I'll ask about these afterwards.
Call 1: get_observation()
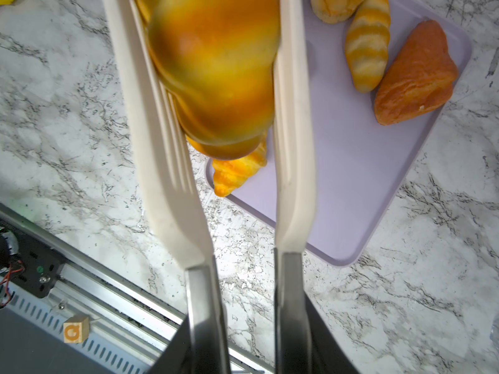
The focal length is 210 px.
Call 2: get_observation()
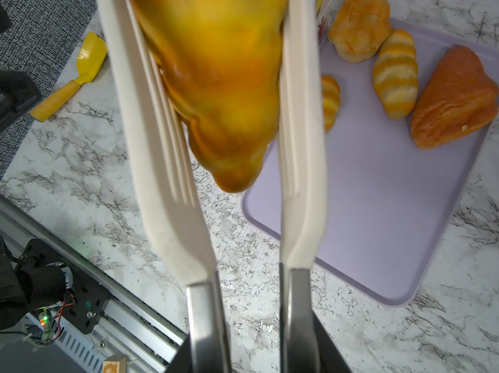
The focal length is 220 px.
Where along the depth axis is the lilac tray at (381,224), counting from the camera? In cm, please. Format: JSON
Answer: {"result_cm": 31.8}
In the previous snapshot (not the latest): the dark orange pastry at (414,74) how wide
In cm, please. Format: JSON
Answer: {"result_cm": 9.5}
